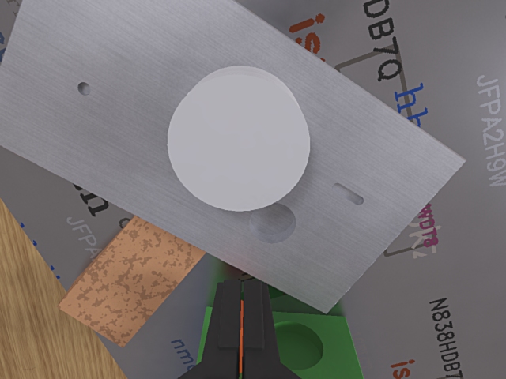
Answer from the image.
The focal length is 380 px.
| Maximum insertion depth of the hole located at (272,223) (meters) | 0.008 |
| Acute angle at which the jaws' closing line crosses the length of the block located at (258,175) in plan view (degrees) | 30 |
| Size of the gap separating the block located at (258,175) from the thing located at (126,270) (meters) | 0.004 |
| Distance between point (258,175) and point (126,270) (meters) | 0.102 |
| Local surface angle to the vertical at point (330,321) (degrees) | 0 |
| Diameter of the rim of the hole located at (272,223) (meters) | 0.021 |
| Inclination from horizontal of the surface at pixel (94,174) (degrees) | 0 |
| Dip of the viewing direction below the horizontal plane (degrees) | 66 |
